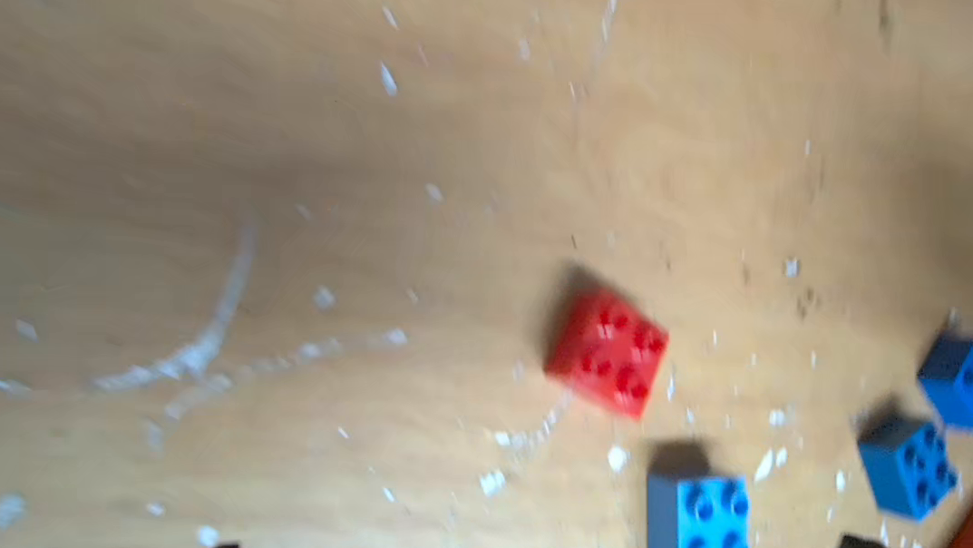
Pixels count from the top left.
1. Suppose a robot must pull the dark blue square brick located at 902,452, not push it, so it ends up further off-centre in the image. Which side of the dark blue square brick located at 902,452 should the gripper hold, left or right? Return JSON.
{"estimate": "right"}
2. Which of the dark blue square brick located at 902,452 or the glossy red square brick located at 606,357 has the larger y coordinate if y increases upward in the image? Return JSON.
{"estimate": "the glossy red square brick"}
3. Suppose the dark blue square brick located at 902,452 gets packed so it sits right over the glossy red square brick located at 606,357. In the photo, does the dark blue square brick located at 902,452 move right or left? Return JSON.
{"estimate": "left"}
